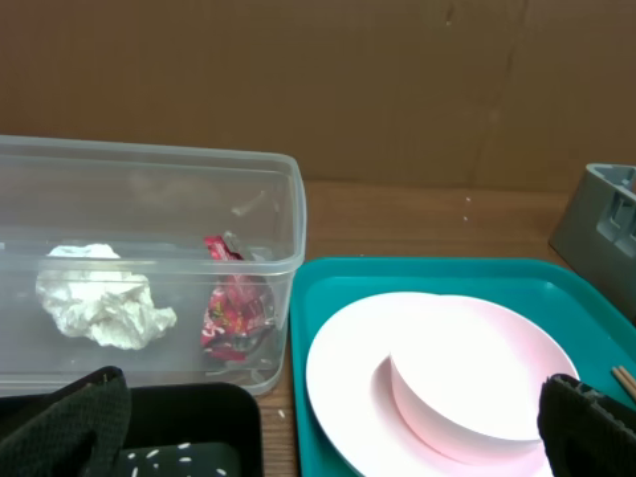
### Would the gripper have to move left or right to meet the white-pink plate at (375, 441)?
Right

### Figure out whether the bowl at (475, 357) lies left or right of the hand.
Right

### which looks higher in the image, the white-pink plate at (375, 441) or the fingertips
The fingertips

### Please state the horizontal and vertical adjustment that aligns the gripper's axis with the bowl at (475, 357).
4.0 inches right and 5.7 inches down

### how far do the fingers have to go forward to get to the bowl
7.0 inches

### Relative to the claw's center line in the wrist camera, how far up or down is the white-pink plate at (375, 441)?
5.9 inches down

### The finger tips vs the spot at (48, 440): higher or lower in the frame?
Higher

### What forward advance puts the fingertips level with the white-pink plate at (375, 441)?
4.3 inches

